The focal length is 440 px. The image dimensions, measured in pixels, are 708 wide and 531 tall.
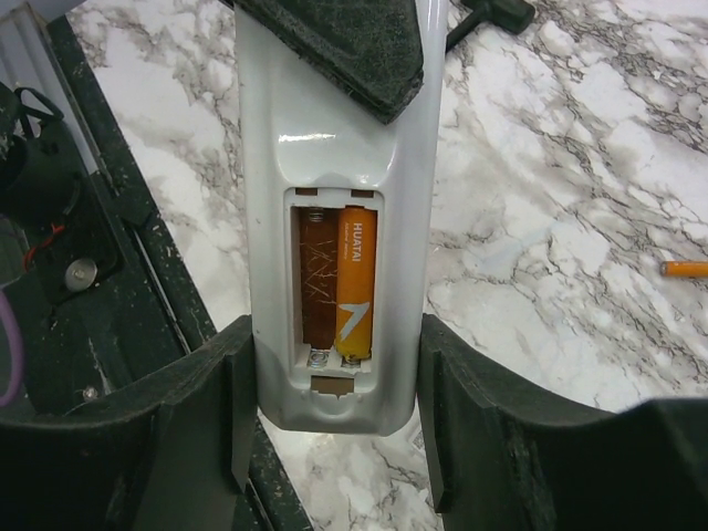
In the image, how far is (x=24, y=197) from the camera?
351 mm

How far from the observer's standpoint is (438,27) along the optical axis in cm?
9.8

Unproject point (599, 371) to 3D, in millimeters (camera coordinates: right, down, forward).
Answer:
(156, 67, 278)

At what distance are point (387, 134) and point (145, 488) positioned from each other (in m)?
0.083

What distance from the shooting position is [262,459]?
0.300 meters

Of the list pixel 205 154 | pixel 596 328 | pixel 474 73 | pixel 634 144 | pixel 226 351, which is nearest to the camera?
pixel 226 351

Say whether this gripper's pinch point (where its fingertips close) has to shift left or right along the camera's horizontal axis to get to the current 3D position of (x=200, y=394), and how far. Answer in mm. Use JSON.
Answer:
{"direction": "left", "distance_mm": 25}

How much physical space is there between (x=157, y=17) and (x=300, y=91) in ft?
1.555

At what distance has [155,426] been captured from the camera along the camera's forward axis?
0.219 feet

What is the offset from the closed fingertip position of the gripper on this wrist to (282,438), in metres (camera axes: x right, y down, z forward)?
(-0.045, 0.098, 0.150)

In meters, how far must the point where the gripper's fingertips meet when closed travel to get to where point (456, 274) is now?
0.184

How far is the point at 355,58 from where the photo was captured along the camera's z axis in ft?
0.282

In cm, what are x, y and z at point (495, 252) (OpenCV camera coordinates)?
(10.0, -1.1, 31.5)

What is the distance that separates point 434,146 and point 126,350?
0.325 meters

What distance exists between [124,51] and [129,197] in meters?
0.179

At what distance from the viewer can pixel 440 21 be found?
98 mm

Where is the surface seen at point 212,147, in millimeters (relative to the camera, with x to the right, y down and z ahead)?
(-130, -109, 392)

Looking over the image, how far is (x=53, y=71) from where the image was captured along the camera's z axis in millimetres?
464

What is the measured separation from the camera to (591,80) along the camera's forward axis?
346 mm

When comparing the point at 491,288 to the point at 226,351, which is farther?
the point at 491,288

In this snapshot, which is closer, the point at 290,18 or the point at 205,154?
the point at 290,18

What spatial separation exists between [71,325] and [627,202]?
443 mm

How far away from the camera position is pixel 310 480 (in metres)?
0.287

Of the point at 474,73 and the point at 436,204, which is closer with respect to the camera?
the point at 436,204

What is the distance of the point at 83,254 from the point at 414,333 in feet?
1.172

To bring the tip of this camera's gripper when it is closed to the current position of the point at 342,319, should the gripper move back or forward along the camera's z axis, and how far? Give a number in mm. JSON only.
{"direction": "back", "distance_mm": 30}

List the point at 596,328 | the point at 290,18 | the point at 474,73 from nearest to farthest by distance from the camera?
the point at 290,18 → the point at 596,328 → the point at 474,73
